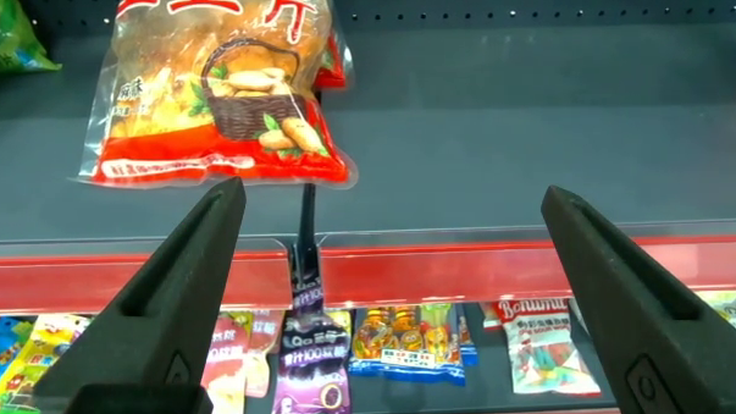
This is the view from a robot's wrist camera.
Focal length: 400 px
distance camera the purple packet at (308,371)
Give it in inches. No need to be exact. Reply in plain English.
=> The camera is separated from the purple packet at (308,371) by 23 in.
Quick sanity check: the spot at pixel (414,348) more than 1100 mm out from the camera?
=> no
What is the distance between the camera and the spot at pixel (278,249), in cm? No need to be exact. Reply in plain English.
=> The camera sees the spot at pixel (278,249) at a depth of 24 cm.
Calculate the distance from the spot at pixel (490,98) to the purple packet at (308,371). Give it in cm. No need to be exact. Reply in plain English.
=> The distance from the spot at pixel (490,98) to the purple packet at (308,371) is 45 cm.
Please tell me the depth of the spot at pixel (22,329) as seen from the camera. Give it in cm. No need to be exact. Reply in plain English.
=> The distance between the lens and the spot at pixel (22,329) is 62 cm.
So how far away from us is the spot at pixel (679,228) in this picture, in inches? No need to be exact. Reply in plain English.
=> The spot at pixel (679,228) appears at a camera distance of 10 in.
